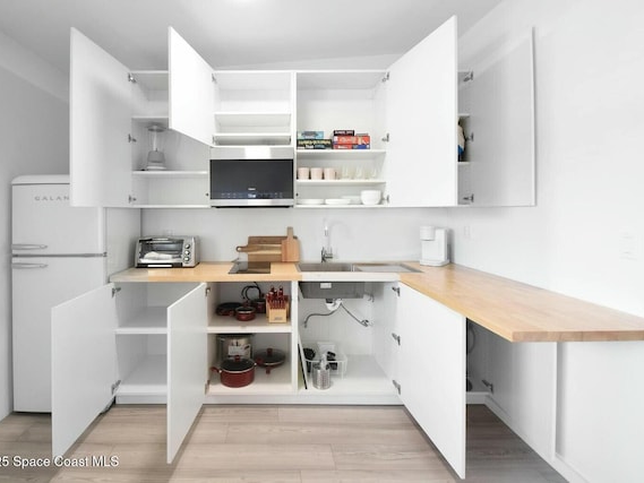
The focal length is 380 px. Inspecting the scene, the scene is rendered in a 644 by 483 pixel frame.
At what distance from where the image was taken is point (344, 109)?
2.90m

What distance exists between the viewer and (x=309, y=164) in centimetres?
290

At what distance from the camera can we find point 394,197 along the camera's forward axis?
2473mm

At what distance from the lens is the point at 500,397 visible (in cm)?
218

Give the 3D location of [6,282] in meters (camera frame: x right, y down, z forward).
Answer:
(-1.82, 0.24, 2.23)

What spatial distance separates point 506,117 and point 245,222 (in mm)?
1882

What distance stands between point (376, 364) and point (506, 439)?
37.9 inches

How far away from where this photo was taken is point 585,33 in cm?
153

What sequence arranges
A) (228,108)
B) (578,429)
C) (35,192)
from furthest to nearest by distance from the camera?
(228,108), (35,192), (578,429)

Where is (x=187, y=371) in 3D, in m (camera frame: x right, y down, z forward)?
(-0.69, 0.66, 1.95)

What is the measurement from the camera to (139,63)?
2730 mm

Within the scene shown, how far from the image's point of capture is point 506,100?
1.98 metres

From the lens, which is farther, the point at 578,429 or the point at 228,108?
the point at 228,108

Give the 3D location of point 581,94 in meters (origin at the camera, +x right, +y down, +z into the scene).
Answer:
(1.08, -0.61, 1.56)

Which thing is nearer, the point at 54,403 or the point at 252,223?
the point at 54,403

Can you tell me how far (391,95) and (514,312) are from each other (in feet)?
5.41

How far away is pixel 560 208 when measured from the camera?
5.59 ft

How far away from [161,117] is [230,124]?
0.48 m

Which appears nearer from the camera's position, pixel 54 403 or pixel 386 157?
pixel 54 403

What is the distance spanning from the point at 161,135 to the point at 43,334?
1.53 meters

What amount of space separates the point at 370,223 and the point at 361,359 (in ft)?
3.38

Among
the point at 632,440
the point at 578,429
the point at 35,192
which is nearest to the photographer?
the point at 632,440

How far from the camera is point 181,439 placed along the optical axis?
1.85 metres
